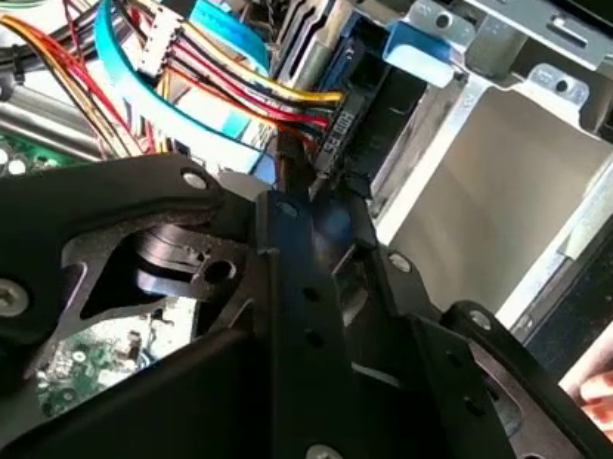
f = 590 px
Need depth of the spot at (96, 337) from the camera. Depth: 0.349 m.
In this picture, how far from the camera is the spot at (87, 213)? Somewhere near 0.086 m.
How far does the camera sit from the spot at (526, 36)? 0.150 m from the camera.
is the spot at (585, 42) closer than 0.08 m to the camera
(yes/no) no
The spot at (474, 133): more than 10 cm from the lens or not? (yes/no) yes
